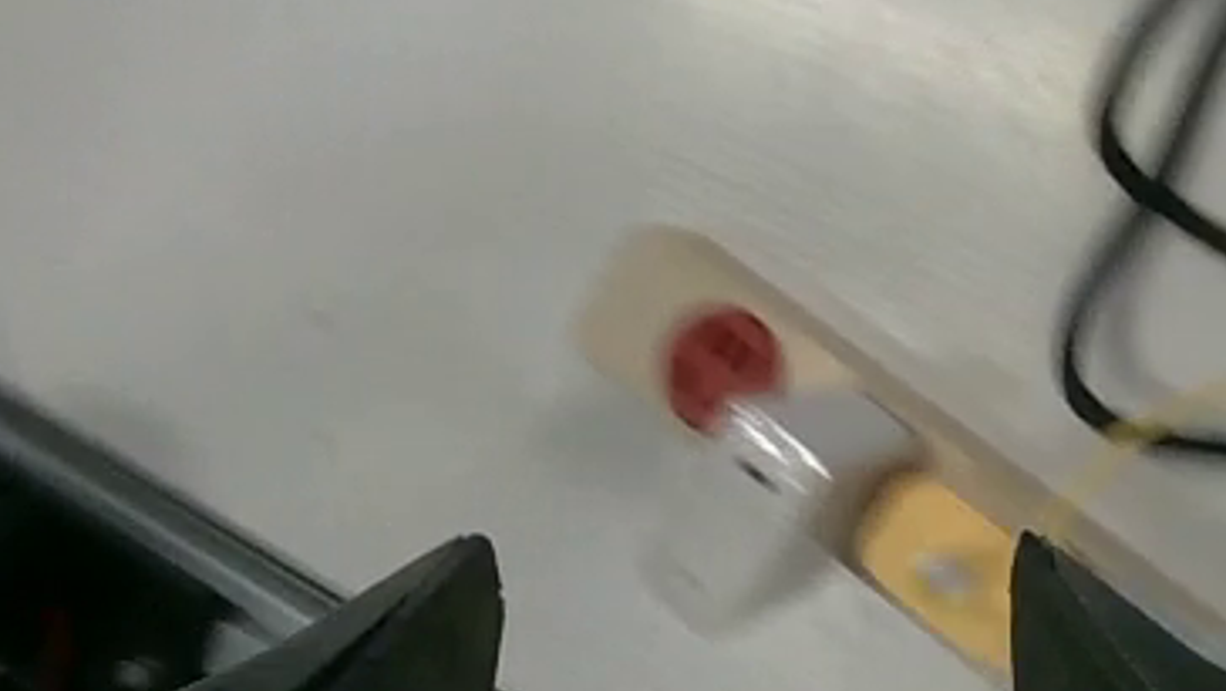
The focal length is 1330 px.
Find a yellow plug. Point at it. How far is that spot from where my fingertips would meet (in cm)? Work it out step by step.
Where the fingertips would meet: at (746, 576), depth ~ 14.9 cm
Yellow plug: at (938, 554), depth ~ 31.7 cm
Ahead = object depth - fingertip depth = 31.7 - 14.9 = 16.8 cm
Right of the fingertips ~ 4.0 cm
Down from the fingertips ~ 1.6 cm
Total distance = sqrt(ahead**2 + right**2 + down**2) = sqrt(16.8**2 + 4.0**2 + 1.6**2) = 17.3 cm
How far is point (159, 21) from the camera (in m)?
0.51
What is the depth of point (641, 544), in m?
0.43
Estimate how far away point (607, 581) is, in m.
0.43
